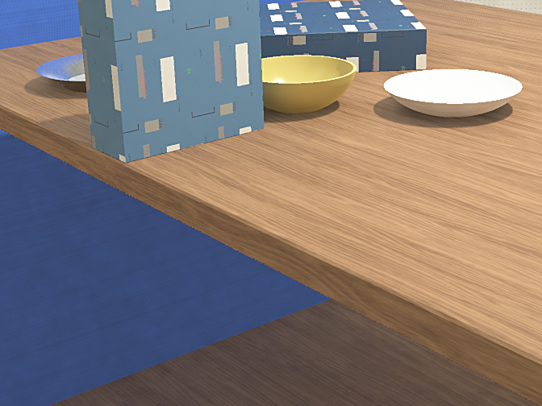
(1) Estimate, in the real 3D scene, the distance from the bowl seen at column 304, row 92 to point column 394, row 72.
a) 43.1 cm
b) 81.0 cm
c) 22.9 cm
d) 152.2 cm
Solution: c
(2) Estimate, in the real 3D scene, the distance from point column 140, row 130 to point column 3, row 299.
a) 84.7 cm
b) 172.9 cm
Solution: a
(3) Estimate, in the real 3D scene, the distance from point column 239, row 85 to point column 339, row 55.
a) 26.2 cm
b) 12.6 cm
c) 18.1 cm
Solution: a
(4) Estimate, in the real 3D scene, the distance from point column 263, row 54 to point column 215, row 93.
a) 25.4 cm
b) 12.5 cm
Solution: a
(5) If I'm looking through this camera, how far away is the bowl seen at column 304, row 92?
a) 180.4 cm
b) 104.2 cm
Solution: b
(6) quick q: point column 239, row 85 under 60 cm from the cam?
a) Yes
b) No
Solution: b
(7) Say the depth of point column 140, row 130.
a) 94.8 cm
b) 63.4 cm
Solution: a
(8) I'd like to know which is nearer the camera: point column 3, row 299 or point column 263, row 54.
a) point column 3, row 299
b) point column 263, row 54
Solution: b
